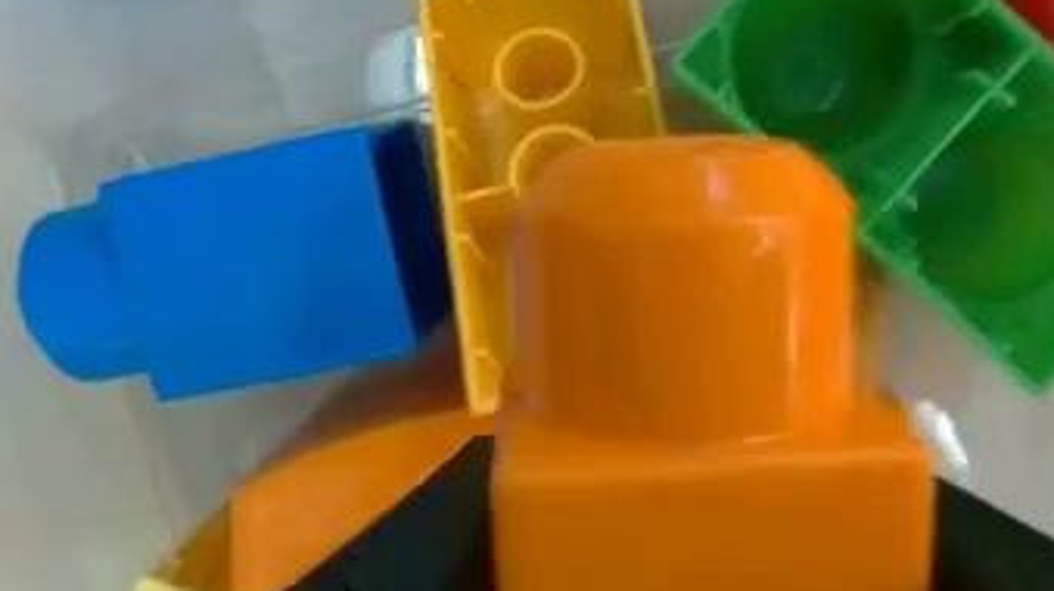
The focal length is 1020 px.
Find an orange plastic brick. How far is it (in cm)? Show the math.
Position in the image: (713, 474)
Endpoints: (492, 510), (931, 510)
Size in the image = 931 - 492 = 439 px
Physical size: about 3.2 cm
Distance = focal length * physical size / size in the image = 1020 * 3.2 / 439 = 7.4 cm
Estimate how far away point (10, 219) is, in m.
0.17
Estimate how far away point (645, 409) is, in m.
0.07
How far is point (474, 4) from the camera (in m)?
0.14
